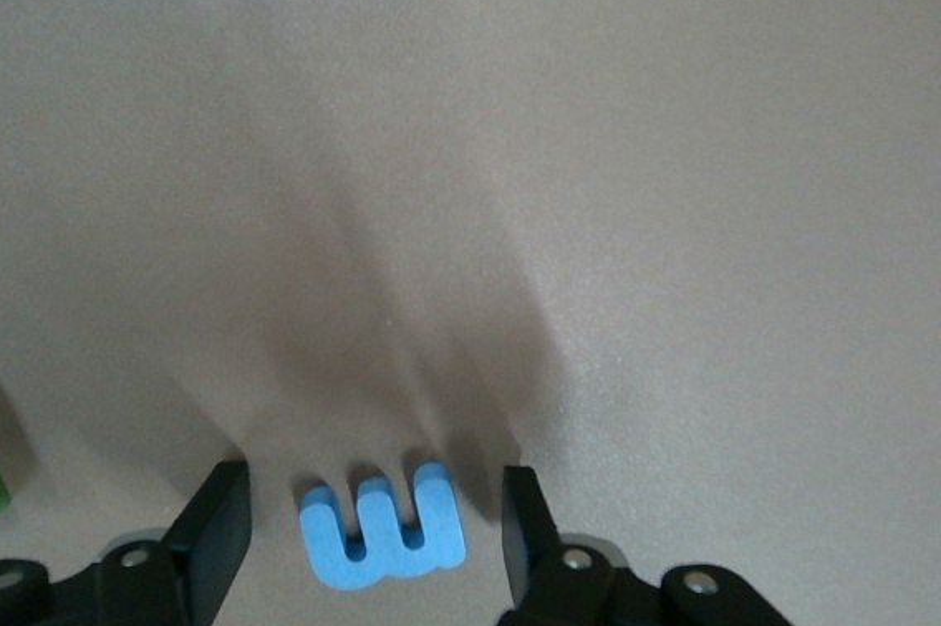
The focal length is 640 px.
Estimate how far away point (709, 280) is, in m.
0.147
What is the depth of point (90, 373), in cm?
14.4
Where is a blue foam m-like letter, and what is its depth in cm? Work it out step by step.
Location: (395, 550)
Opposite edges: (371, 479), (391, 576)
Span in the image = sqrt((391 - 371)^2 + (576 - 479)^2) = 99 px
Actual span ≈ 2.3 cm
Distance = focal length * actual span / span in the image = 640 * 2.3 / 99 = 14.9 cm
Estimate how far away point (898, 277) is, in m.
0.149
